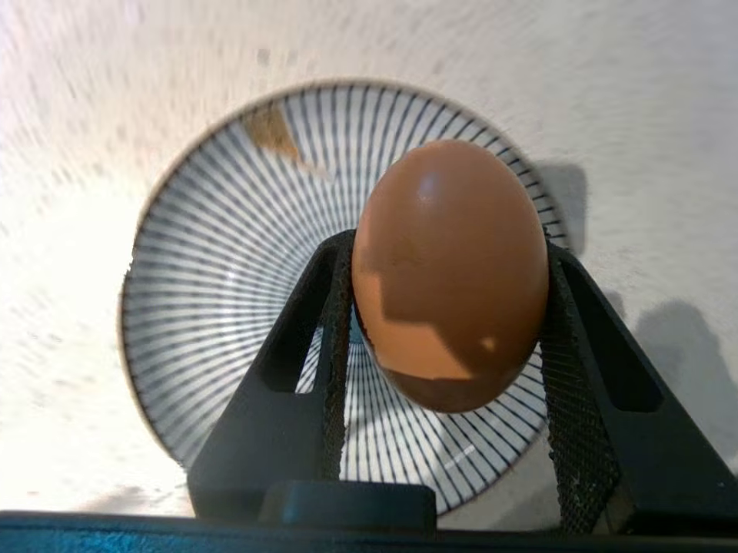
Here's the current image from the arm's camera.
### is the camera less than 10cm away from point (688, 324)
no

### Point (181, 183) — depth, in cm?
It's 19.1cm away.

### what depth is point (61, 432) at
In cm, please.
Estimated at 20.8cm.

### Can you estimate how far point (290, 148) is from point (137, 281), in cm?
That's roughly 7.7cm.

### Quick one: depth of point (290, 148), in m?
It's 0.191m away.

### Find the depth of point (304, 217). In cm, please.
That's 19.7cm.

